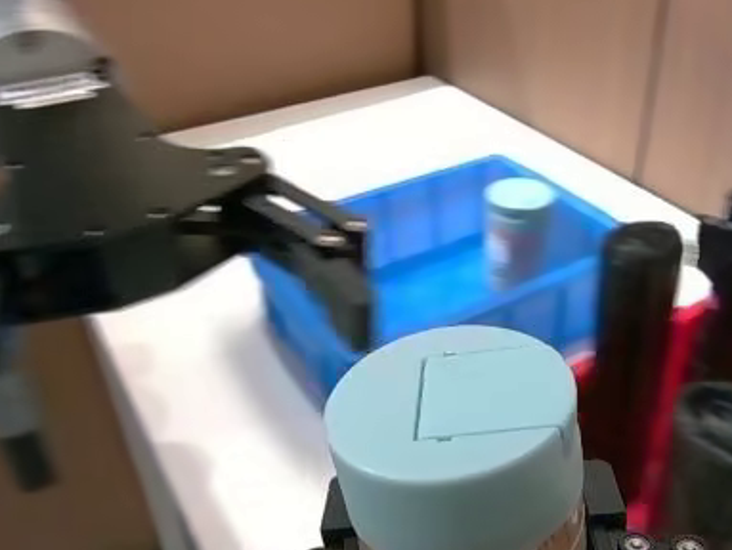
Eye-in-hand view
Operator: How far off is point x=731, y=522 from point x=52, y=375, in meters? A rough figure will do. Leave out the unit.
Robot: 0.83
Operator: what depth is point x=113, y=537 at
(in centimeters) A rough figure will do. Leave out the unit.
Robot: 109
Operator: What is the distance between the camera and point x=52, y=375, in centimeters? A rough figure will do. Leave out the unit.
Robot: 91
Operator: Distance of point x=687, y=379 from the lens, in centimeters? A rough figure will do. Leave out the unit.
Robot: 44
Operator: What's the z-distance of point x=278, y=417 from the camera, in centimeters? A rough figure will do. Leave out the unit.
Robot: 49
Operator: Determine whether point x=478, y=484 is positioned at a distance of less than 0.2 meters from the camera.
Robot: yes
